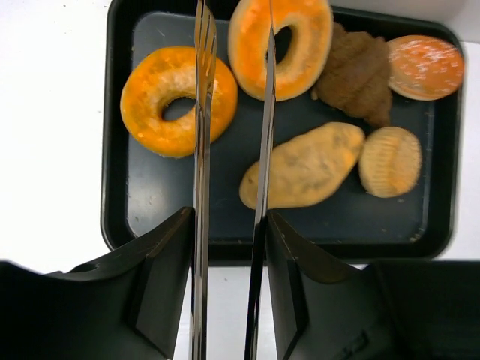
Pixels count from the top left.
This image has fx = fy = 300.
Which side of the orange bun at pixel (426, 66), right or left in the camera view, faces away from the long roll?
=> right
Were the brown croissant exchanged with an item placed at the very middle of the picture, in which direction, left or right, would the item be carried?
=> right
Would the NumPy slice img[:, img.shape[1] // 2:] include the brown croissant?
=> yes
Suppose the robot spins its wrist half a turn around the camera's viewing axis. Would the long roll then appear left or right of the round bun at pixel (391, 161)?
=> right
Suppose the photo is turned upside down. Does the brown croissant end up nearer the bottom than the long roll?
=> yes
